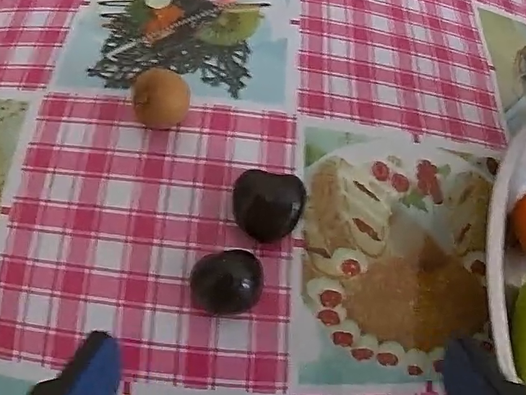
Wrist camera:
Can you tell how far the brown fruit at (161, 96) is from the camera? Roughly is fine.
around 7 in
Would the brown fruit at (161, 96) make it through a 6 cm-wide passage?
yes
